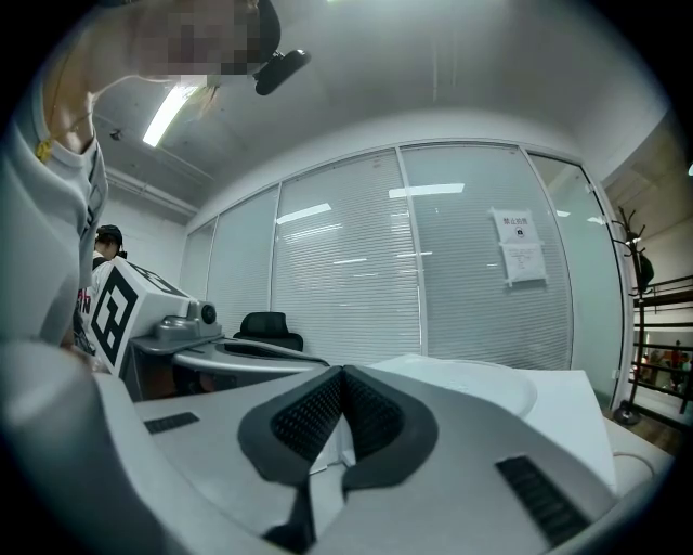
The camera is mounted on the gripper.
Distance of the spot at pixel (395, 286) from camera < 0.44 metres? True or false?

false

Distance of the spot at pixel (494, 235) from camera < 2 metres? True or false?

true

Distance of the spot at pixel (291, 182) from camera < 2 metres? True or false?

true

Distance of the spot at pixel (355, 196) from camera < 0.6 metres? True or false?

false

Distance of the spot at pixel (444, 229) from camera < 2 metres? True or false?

true

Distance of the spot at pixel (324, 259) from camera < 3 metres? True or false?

true

